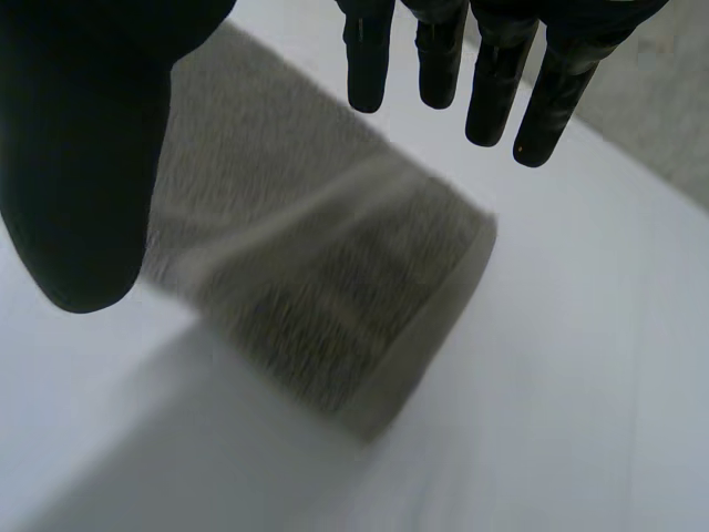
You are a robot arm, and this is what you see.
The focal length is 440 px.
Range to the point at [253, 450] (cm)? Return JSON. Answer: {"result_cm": 16.9}
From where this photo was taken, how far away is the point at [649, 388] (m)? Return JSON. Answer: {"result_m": 0.275}
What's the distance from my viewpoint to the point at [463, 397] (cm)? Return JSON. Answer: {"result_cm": 21.8}
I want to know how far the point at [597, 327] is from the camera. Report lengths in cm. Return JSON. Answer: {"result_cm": 29.2}
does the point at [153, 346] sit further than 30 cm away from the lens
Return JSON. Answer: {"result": false}
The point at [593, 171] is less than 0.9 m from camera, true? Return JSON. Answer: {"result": true}
